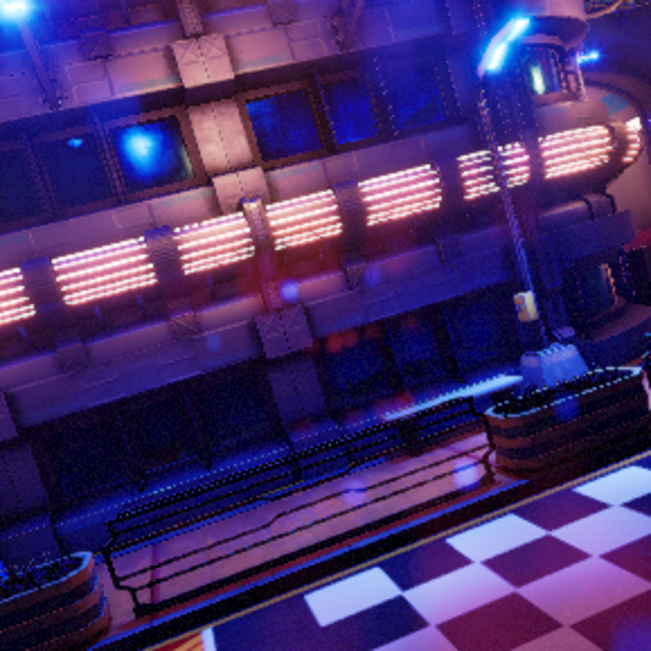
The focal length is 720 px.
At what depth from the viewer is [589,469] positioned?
30.8 feet

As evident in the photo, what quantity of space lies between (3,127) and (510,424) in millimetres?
9151

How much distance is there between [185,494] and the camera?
28.3 feet

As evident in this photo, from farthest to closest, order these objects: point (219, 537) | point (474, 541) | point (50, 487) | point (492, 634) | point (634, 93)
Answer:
point (634, 93) > point (50, 487) > point (219, 537) > point (474, 541) > point (492, 634)

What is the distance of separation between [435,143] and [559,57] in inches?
209

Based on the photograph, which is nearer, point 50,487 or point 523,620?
point 523,620

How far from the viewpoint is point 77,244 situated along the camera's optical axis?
39.6 feet

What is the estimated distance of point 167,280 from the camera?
38.2 ft

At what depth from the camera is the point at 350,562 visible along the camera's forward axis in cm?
865

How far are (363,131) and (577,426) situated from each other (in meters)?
7.20

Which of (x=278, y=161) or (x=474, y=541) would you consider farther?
(x=278, y=161)

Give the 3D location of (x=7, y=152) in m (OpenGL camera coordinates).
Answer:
(-5.22, 2.83, -12.47)

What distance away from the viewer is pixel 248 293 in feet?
41.7

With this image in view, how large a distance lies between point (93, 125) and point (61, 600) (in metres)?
7.99

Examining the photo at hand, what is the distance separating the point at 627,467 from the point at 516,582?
10.2 ft

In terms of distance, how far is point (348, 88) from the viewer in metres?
13.8

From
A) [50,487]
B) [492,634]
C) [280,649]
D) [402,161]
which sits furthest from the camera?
[402,161]

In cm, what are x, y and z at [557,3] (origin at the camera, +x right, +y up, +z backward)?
(462, 632, -1443)

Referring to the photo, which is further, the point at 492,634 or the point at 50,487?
the point at 50,487

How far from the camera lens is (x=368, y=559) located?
8.69m

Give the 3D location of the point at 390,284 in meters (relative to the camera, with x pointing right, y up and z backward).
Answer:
(1.22, 0.71, -13.20)

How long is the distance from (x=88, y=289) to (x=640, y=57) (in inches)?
1553

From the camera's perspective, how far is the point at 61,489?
12580 millimetres
